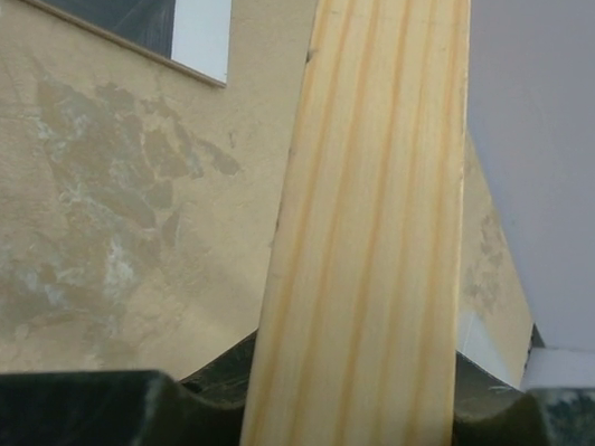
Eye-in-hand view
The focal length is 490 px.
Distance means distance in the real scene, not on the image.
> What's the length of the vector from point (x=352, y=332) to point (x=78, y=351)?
20.1 cm
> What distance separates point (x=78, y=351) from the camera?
22.7 cm
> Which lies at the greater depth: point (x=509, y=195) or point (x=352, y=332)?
Point (x=509, y=195)
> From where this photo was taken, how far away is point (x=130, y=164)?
25.1 cm
